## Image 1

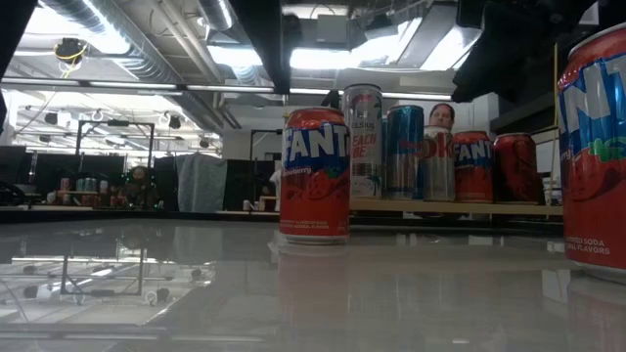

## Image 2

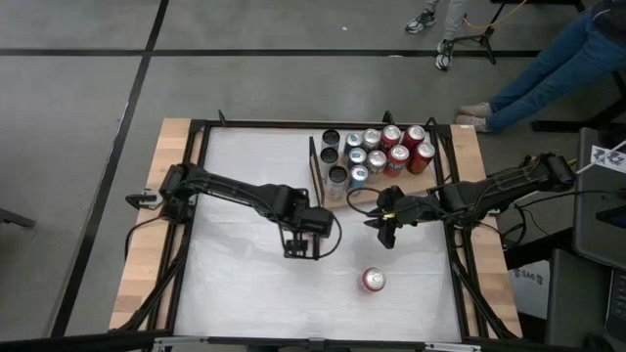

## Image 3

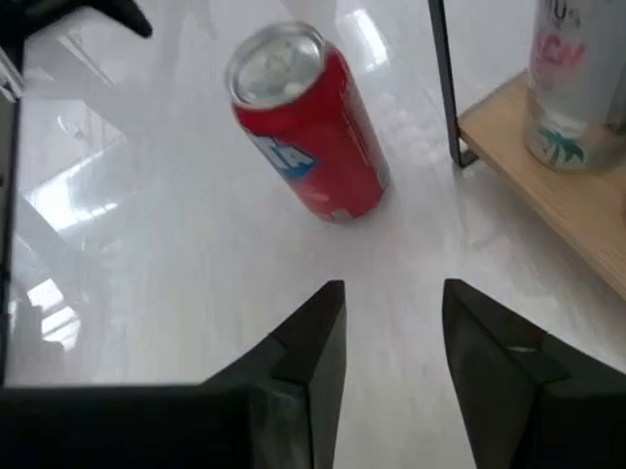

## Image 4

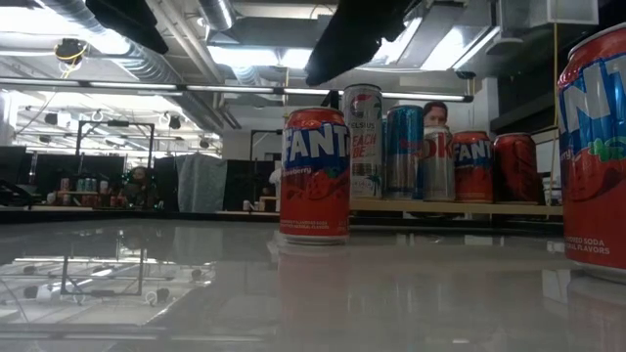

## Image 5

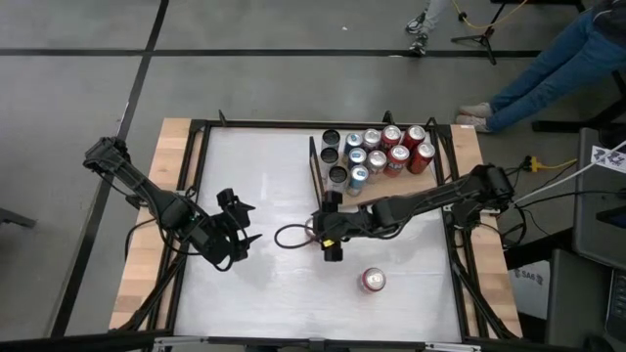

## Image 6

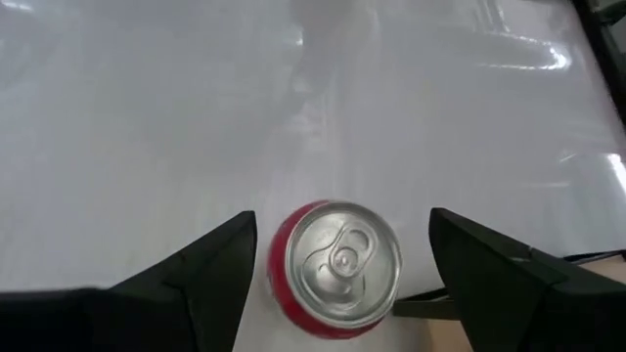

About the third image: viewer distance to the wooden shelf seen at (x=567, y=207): 21.6 cm.
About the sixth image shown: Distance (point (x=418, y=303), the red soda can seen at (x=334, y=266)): 13.1 cm.
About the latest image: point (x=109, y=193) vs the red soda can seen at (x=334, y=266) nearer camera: The red soda can seen at (x=334, y=266).
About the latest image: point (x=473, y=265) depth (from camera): 8.3 cm.
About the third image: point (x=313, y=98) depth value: 20.0 cm.
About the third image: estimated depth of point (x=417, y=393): 24.6 cm.
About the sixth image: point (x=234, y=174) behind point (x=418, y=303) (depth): 4.3 cm.
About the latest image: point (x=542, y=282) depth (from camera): 6.4 cm.
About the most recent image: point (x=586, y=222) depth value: 34.1 cm.
